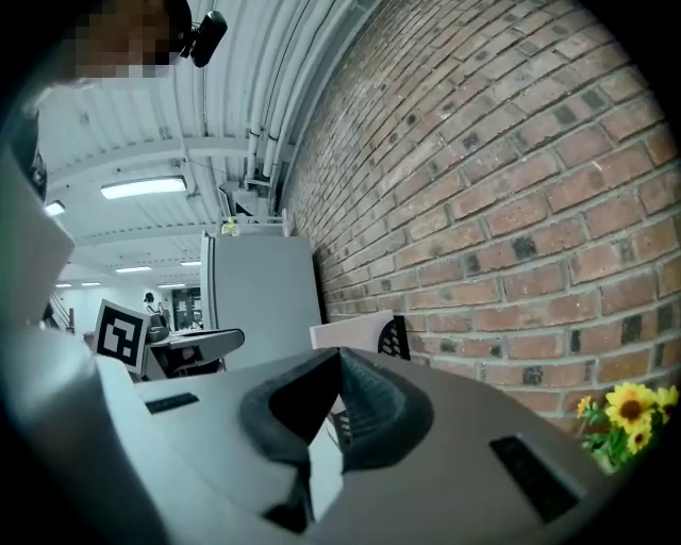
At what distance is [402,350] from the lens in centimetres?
40.7

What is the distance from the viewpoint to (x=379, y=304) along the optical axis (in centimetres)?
52.1

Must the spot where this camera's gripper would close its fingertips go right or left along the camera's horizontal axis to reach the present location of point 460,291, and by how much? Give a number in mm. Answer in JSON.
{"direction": "right", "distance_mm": 262}

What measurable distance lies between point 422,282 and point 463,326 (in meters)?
0.139

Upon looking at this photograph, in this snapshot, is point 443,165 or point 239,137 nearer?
point 443,165

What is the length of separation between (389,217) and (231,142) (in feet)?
5.990

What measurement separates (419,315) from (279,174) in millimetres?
2067

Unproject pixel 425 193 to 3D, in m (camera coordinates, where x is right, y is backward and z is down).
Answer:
(0.208, -0.342, -0.187)

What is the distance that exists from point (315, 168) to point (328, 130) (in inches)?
9.61

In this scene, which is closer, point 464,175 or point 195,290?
point 464,175

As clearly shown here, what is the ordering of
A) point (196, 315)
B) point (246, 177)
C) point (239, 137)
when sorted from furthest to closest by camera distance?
point (196, 315)
point (246, 177)
point (239, 137)

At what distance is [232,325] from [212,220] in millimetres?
2746

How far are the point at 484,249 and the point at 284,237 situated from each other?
2.635 feet

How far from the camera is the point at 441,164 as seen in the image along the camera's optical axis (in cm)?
29.2

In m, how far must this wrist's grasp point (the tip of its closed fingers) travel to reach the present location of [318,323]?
0.721

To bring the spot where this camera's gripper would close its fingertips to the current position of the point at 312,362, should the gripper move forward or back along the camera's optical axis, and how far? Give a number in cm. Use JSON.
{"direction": "back", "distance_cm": 2.0}

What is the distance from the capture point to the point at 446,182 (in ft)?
0.954

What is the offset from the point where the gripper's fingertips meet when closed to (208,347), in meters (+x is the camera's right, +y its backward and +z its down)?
(-0.151, -0.044, 0.040)

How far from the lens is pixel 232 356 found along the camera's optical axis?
56.8cm

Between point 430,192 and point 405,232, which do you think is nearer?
point 430,192

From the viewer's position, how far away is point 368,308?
1.871 ft

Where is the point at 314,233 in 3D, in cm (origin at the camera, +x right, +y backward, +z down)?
(-15.7, -98.4, -22.9)

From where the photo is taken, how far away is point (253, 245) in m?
0.719

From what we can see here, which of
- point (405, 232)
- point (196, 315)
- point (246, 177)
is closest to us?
point (405, 232)

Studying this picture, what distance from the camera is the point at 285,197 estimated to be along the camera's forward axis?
170.0 cm

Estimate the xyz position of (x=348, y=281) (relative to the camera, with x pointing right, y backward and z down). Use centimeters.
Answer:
(3.8, -67.6, 4.8)

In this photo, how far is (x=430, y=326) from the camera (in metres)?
0.357
